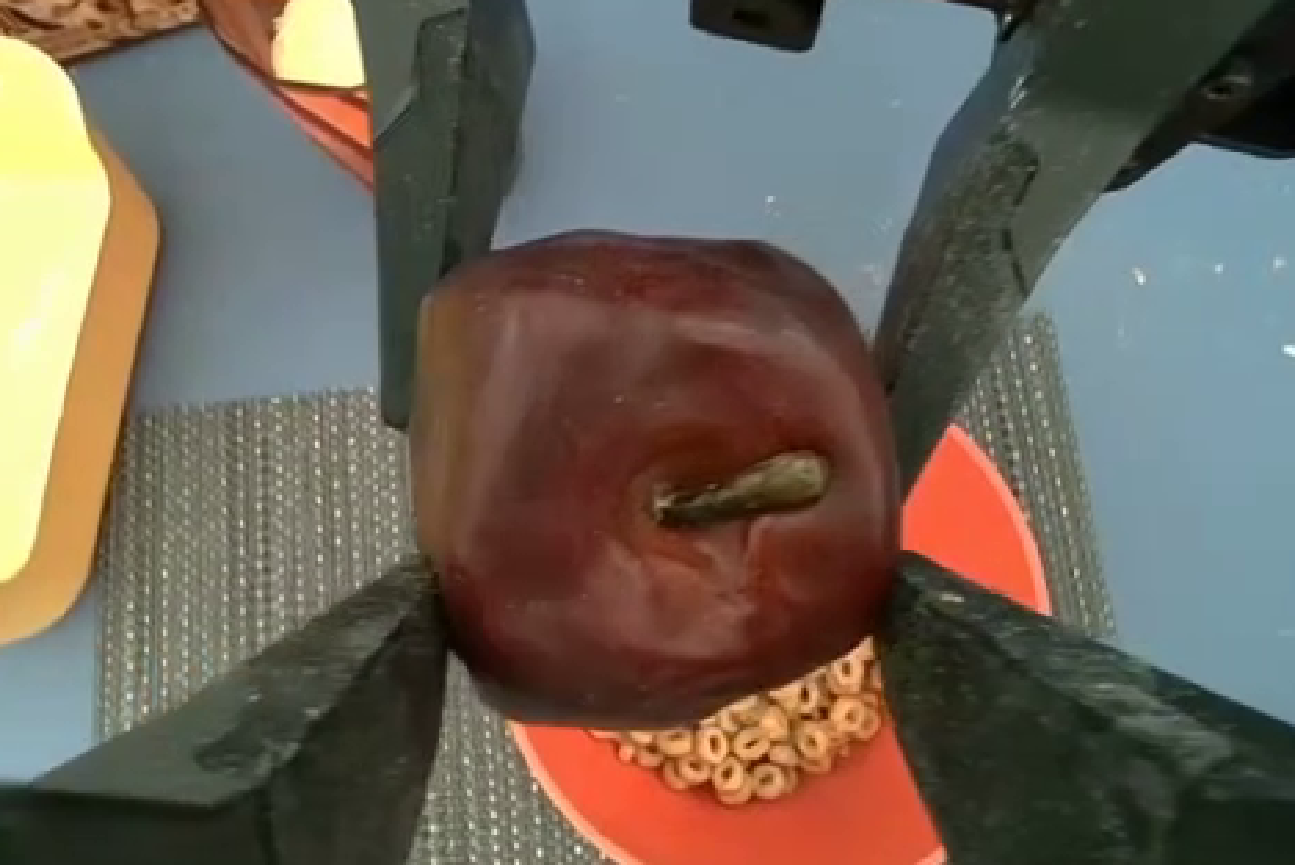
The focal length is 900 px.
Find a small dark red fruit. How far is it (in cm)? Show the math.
Location: (655, 473)
Opposite edges: (655, 239), (655, 728)
Size in pixels = 728 - 239 = 489 px
Actual size ~ 5.2 cm
Distance from the camera = focal length * actual size / size in pixels = 900 * 5.2 / 489 = 9.6 cm
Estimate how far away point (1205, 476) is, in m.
0.305
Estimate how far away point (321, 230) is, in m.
0.347
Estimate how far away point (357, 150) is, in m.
0.270
